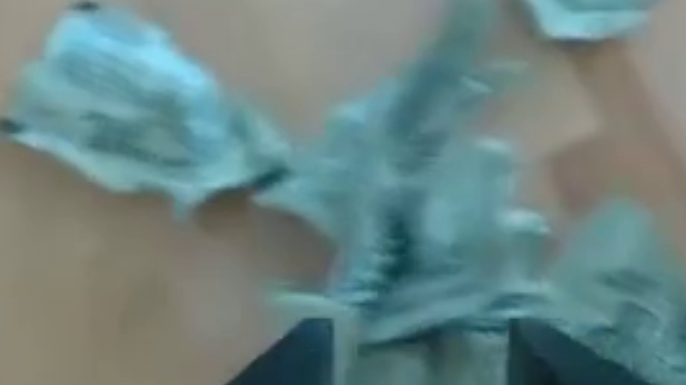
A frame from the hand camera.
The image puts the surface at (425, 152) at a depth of 148 mm.
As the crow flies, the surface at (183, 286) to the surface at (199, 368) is 16 mm.
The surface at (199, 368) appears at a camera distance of 155 mm.
